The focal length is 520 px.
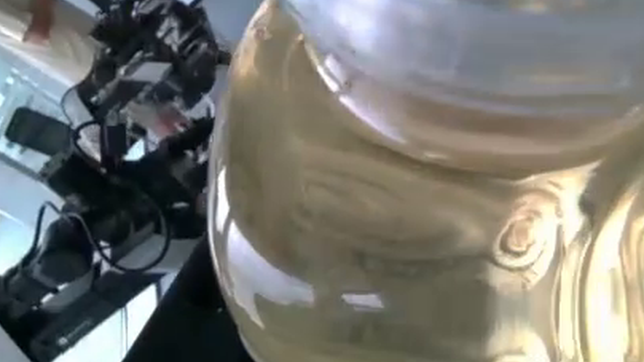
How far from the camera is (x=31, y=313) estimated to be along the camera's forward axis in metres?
0.771

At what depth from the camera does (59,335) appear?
2.563 feet

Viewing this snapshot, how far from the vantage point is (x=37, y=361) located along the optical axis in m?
0.764

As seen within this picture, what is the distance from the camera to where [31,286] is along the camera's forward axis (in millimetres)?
754

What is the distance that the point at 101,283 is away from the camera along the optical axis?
76.2 centimetres

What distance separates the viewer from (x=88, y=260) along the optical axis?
0.745m

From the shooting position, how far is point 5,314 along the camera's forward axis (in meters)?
0.750
